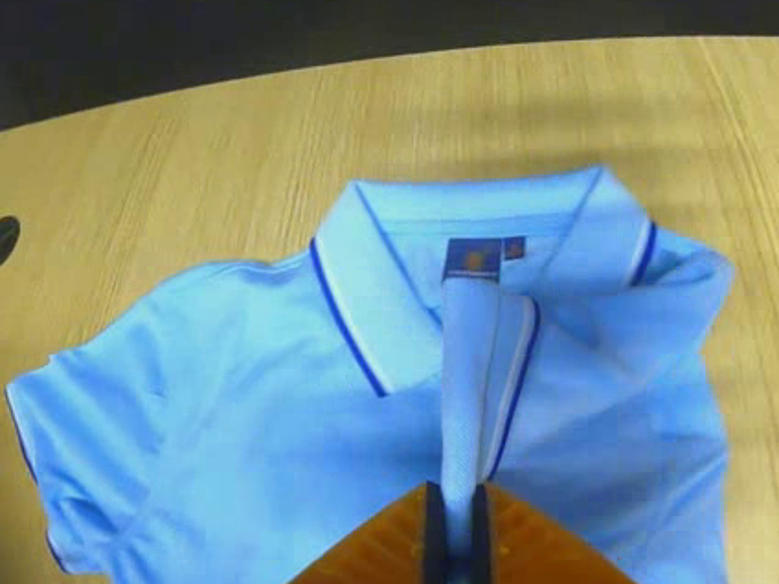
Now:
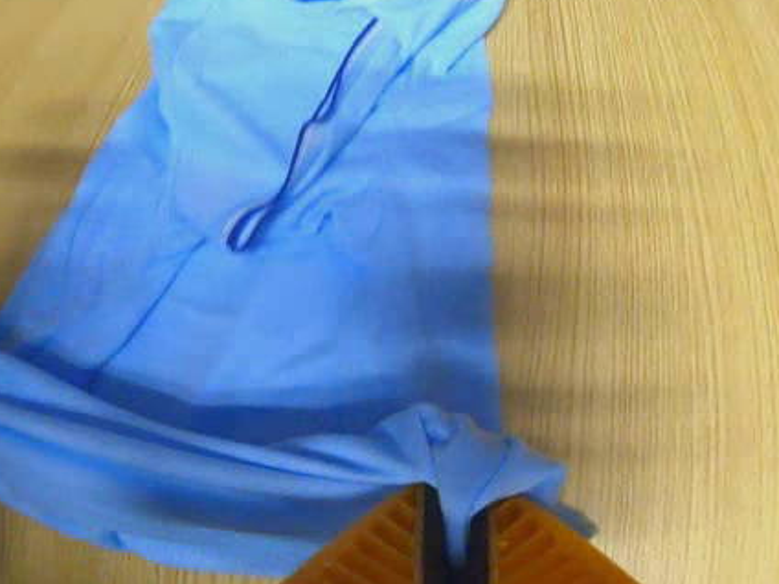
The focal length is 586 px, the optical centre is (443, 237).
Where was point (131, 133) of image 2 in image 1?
[294, 534]
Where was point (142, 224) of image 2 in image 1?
out of view
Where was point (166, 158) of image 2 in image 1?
hidden
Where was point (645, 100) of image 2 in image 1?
out of view
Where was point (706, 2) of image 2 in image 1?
out of view
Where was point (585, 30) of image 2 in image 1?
out of view
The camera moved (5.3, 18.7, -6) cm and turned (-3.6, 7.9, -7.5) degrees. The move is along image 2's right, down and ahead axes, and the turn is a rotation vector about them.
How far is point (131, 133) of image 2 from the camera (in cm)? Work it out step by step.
In image 1: (294, 534)
Lens distortion: too large to triangulate
Depth by eye ≈ 28.0 cm
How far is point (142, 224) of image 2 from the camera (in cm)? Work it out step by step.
In image 1: out of view, so can't triangulate
Depth by eye ≈ 24.7 cm
